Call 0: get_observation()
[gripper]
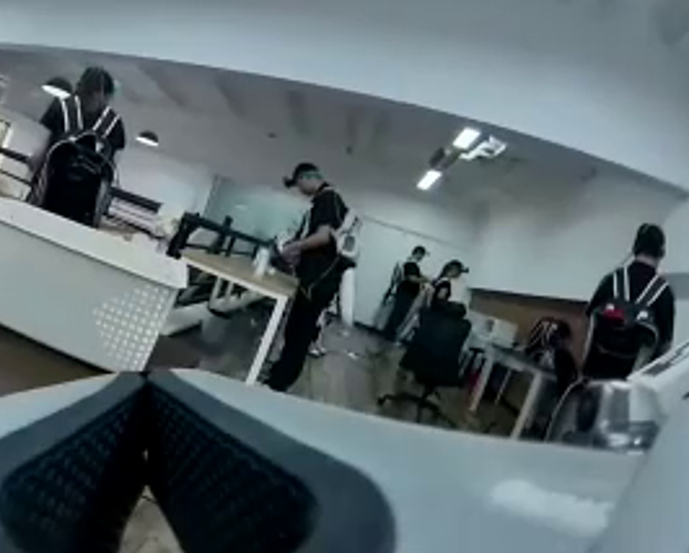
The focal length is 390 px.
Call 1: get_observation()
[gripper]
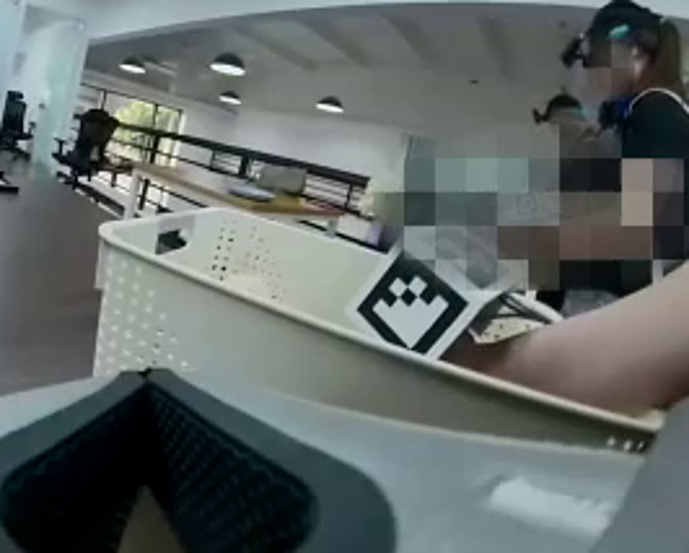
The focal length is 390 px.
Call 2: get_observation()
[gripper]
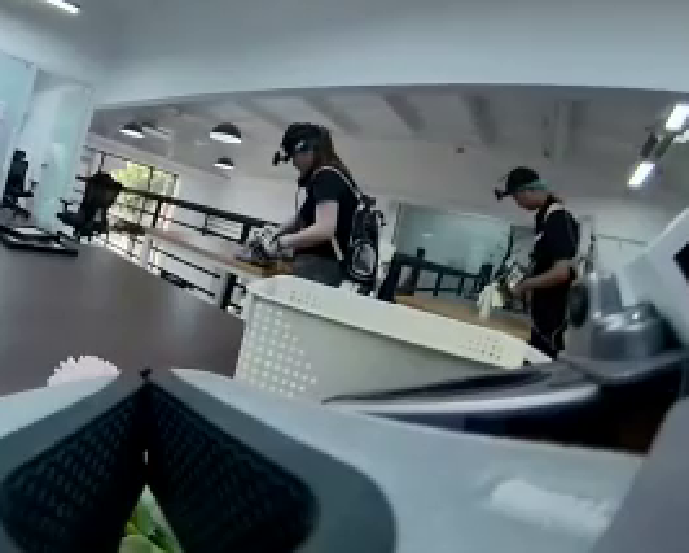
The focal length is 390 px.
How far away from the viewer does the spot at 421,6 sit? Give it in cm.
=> 263 cm
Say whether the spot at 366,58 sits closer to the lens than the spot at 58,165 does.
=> yes
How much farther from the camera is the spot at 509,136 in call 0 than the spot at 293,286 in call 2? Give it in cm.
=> 214 cm
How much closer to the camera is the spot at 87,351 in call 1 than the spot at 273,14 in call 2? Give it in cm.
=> 279 cm
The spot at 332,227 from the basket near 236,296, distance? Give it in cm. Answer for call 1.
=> 247 cm
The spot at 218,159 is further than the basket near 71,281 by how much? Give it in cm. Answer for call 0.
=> 398 cm
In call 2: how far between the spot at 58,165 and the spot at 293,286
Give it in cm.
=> 497 cm
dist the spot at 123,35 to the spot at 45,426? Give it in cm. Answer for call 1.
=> 507 cm
